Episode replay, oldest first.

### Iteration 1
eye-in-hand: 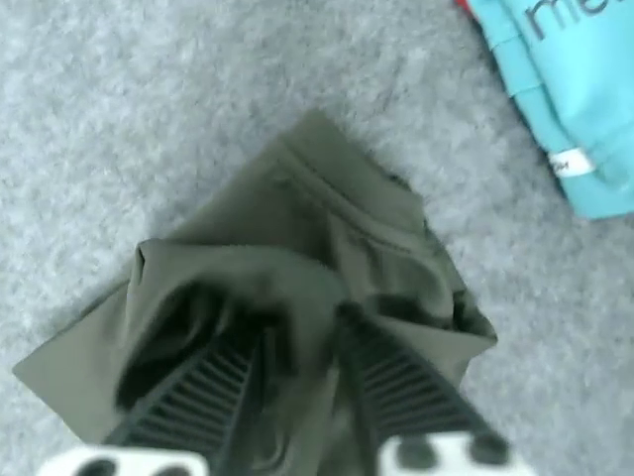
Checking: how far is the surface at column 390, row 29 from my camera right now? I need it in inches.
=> 6.2in
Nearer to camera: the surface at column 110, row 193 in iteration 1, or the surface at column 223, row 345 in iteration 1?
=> The surface at column 223, row 345 in iteration 1

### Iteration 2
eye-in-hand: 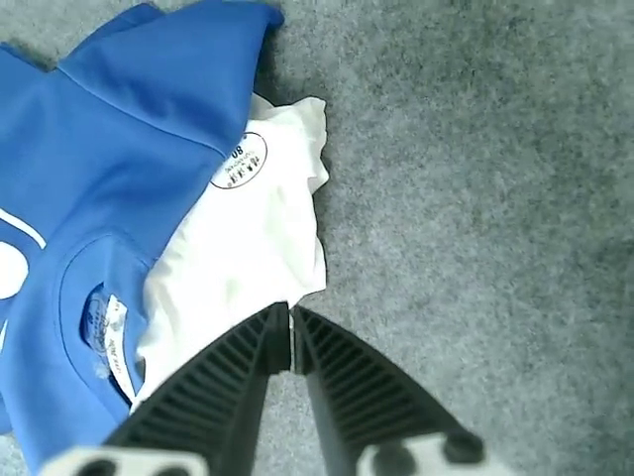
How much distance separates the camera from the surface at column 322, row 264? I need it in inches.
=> 8.9in
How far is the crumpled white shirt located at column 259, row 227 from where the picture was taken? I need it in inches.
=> 8.2in
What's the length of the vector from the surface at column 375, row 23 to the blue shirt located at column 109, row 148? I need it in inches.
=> 5.3in

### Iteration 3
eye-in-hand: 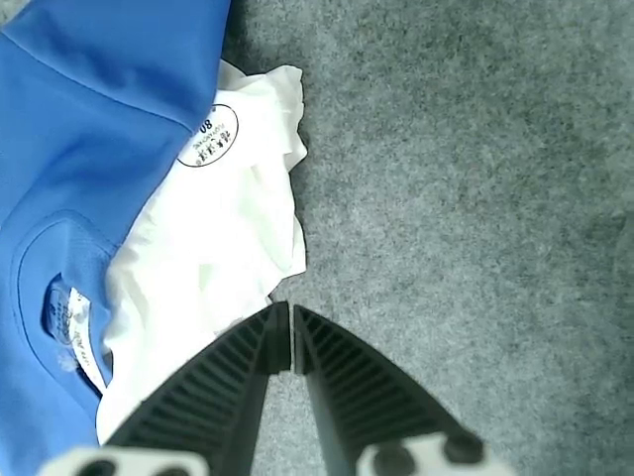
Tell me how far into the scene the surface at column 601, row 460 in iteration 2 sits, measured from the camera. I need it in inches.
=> 10.1in

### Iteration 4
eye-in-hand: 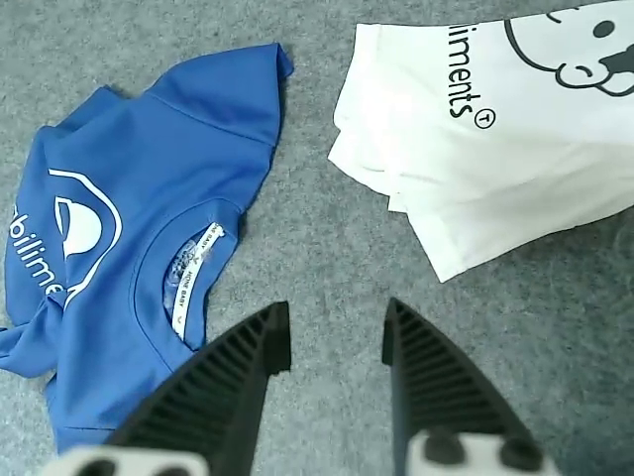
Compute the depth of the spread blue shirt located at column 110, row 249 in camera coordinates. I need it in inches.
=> 12.1in
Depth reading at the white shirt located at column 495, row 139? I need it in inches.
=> 10.7in
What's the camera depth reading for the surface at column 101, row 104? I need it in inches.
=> 12.6in

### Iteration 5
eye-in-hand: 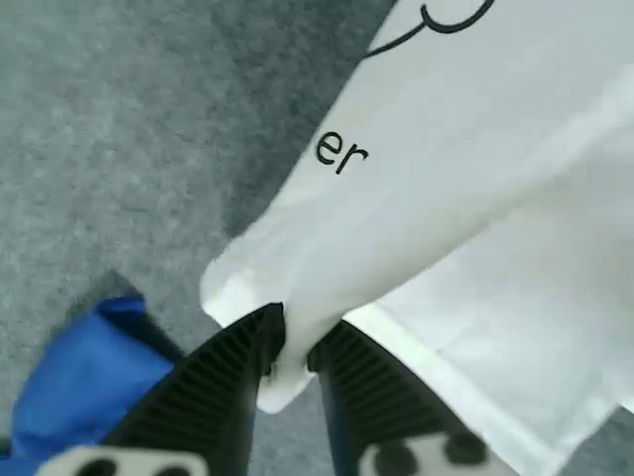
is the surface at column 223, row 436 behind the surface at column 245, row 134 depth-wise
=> No
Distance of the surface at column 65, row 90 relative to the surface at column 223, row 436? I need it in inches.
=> 6.0in
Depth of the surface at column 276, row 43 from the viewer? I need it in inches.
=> 6.4in
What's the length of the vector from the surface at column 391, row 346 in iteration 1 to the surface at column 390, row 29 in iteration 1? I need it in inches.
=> 4.3in
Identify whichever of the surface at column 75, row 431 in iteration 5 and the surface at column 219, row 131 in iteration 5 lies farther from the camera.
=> The surface at column 75, row 431 in iteration 5
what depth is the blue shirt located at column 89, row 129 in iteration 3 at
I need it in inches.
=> 7.5in
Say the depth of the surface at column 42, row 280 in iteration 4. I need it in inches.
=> 12.7in
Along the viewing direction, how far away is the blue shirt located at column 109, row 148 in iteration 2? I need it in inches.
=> 8.1in
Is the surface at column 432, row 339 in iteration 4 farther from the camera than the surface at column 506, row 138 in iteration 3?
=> No
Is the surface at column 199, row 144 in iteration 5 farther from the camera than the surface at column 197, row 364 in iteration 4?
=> Yes
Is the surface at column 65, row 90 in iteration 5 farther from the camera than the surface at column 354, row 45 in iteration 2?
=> No
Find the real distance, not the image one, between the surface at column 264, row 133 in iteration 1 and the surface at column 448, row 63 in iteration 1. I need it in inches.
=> 2.7in
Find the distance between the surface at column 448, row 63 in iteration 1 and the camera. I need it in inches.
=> 6.3in
